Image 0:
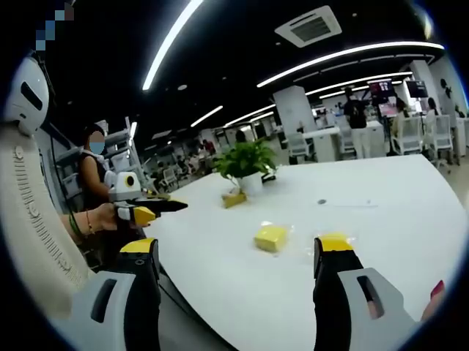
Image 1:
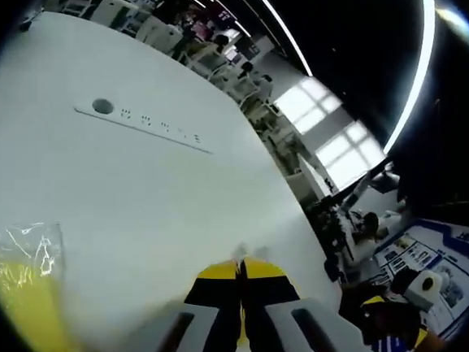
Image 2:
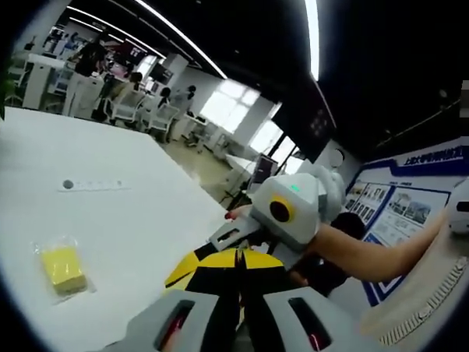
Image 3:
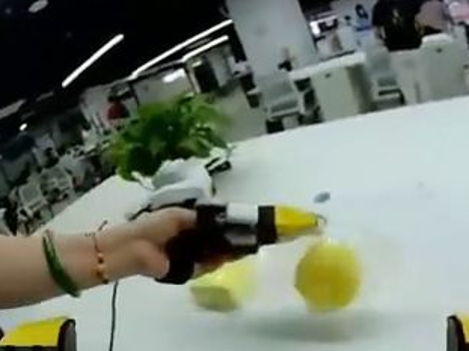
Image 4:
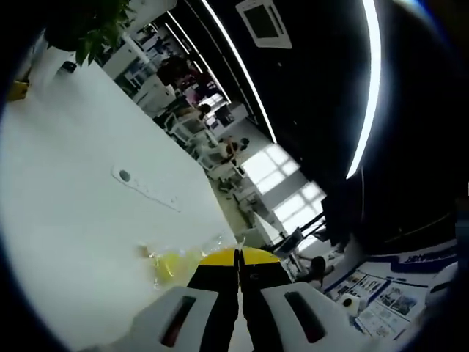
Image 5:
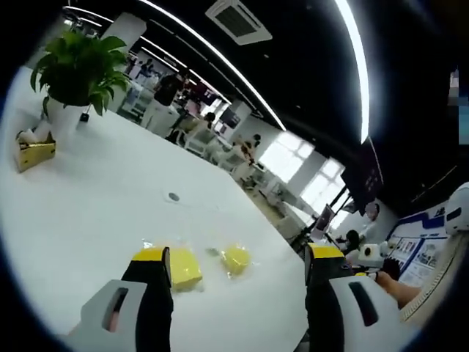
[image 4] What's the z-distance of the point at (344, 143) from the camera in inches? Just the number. 102.9
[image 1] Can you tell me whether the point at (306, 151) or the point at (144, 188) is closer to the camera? point at (144, 188)
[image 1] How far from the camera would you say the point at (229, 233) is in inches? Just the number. 10.6
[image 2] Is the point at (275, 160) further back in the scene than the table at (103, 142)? Yes
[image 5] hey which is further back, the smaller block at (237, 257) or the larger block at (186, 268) smaller block
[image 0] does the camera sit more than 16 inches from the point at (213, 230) Yes
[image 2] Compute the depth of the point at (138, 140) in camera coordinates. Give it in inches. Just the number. 36.5
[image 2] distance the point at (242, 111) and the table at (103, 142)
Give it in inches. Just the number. 198.9
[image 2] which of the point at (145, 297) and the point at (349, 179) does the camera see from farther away point at (349, 179)
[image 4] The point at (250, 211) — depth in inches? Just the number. 198.2
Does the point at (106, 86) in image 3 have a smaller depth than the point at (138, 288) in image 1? No
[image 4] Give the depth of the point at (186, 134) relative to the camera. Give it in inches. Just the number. 105.5
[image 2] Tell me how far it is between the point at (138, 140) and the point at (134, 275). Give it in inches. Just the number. 34.9
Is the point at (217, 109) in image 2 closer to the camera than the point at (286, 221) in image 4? No
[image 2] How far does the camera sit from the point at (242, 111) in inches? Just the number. 204.3
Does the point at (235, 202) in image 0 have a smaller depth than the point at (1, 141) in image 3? Yes
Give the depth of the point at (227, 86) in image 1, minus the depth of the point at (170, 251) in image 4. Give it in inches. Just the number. 83.8
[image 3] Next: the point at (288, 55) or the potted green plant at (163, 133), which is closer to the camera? potted green plant at (163, 133)
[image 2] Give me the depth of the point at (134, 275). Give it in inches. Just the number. 10.9
